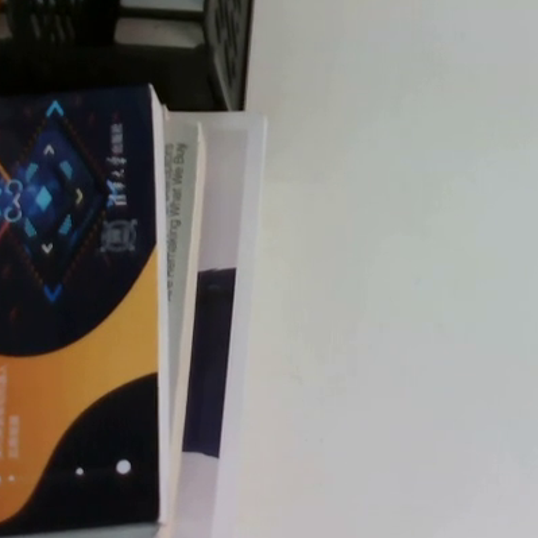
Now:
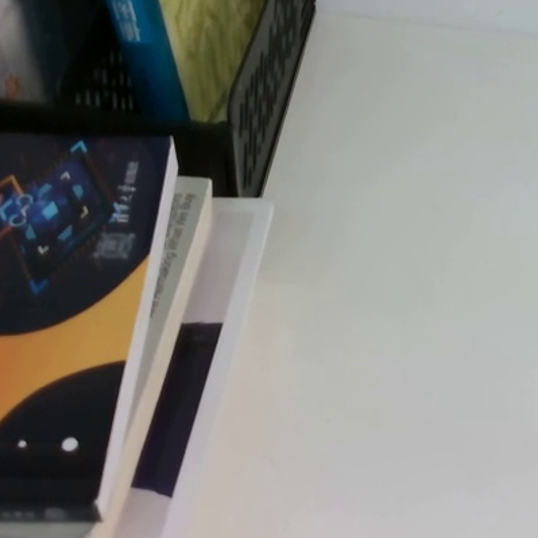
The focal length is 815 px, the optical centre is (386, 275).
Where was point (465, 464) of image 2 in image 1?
[481, 365]
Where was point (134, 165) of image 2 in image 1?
[118, 128]
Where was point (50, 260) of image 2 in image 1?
[58, 261]
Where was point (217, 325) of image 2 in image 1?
[231, 271]
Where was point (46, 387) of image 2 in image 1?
[88, 409]
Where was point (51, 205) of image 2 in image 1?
[43, 191]
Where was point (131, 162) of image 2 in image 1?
[114, 124]
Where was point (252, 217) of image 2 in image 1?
[246, 136]
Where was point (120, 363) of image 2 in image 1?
[153, 375]
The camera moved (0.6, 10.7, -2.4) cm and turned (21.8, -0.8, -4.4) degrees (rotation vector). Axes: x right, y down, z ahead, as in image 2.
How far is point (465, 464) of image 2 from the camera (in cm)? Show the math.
In image 1: (481, 365)
Lens distortion: small
Without the rotation = (481, 365) rotated by (-21.8, 0.8, 4.4) degrees = (484, 719)
Shift in y = 719 - 464 = 255 px
Pixels from centre = 719 - 275 = 444 px
Depth = (focal length * move down - pixels from centre * move ahead) / shift = (815 * 10.7 - 444 * (-2.4)) / 255 = (8720.5 - (-1065.6)) / 255 = 9786.1 / 255 = 38.4 cm
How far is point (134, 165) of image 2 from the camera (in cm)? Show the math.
In image 1: (118, 128)
Lens distortion: small
Without the rotation = (118, 128) rotated by (-21.8, 0.8, 4.4) degrees = (131, 422)
Shift in y = 422 - 165 = 257 px
Pixels from centre = 422 - 275 = 147 px
Depth = (focal length * move down - pixels from centre * move ahead) / shift = (815 * 10.7 - 147 * (-2.4)) / 257 = (8720.5 - (-352.8)) / 257 = 9073.3 / 257 = 35.3 cm
